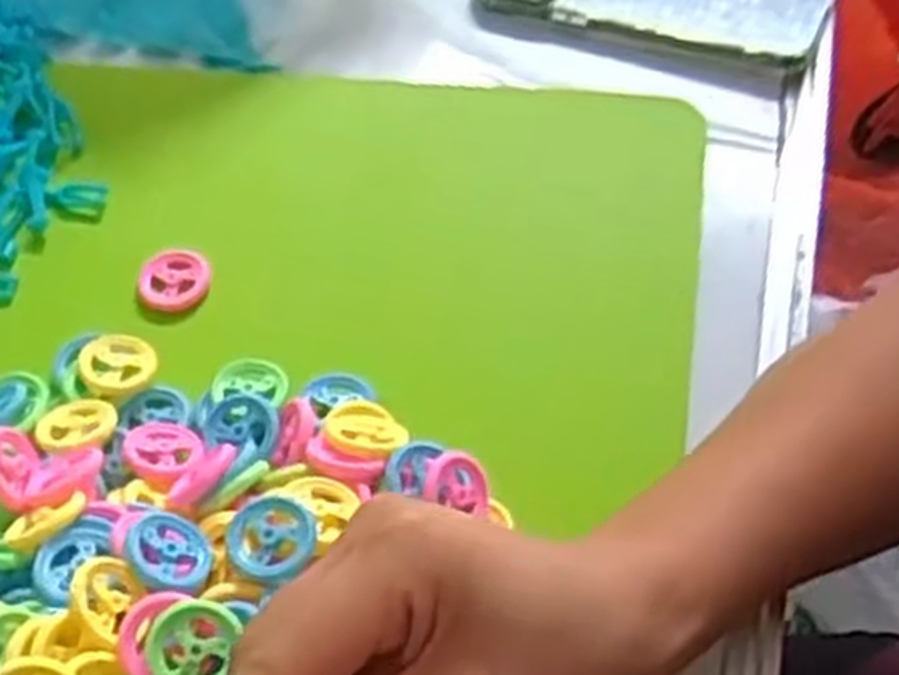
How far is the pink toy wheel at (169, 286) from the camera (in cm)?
51.3
